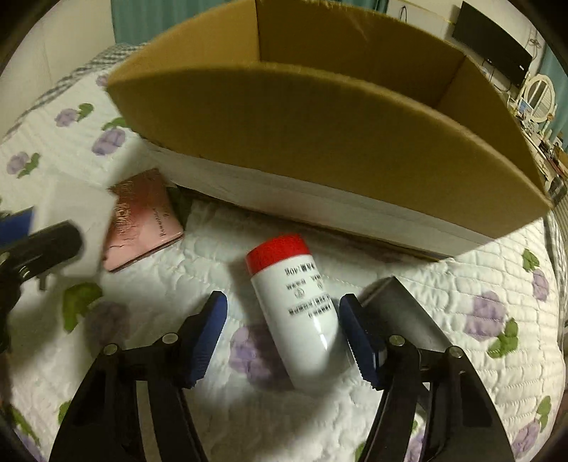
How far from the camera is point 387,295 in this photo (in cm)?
11.2

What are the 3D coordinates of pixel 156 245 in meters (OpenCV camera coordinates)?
(-0.085, 0.005, 0.129)

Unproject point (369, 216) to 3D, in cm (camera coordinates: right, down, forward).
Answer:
(4.0, -1.1, 9.8)

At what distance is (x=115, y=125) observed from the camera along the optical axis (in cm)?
16.7

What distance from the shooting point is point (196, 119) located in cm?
6.6

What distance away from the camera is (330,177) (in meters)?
0.08

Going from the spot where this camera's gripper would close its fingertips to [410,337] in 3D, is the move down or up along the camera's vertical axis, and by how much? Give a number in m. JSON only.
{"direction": "down", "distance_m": 0.019}

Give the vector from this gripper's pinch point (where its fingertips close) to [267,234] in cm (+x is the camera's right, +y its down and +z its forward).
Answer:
(-1.1, -3.9, 0.9)

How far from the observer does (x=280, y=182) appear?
0.09 meters

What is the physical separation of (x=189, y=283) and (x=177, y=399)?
0.275ft

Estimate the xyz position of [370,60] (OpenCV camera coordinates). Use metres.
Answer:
(0.087, -0.179, 0.153)

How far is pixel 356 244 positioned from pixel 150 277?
13.6 centimetres

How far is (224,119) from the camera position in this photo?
0.07 meters

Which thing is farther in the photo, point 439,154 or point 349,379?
point 349,379

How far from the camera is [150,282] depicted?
0.12 m

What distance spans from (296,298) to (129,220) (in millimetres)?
126

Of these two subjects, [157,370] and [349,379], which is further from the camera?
[349,379]

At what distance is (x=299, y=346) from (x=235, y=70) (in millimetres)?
107

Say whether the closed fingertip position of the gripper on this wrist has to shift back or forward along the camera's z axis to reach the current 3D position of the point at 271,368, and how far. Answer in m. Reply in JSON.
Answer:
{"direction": "back", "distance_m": 0.026}

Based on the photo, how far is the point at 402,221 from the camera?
0.304ft

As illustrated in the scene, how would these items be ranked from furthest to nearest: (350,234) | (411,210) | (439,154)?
(350,234) > (411,210) > (439,154)

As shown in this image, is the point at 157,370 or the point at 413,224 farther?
the point at 413,224

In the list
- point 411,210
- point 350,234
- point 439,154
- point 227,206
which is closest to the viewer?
point 439,154

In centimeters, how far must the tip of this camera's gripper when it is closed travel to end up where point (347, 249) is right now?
5.0

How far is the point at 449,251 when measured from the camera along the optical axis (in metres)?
0.11

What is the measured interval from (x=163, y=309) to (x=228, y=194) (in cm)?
7.8
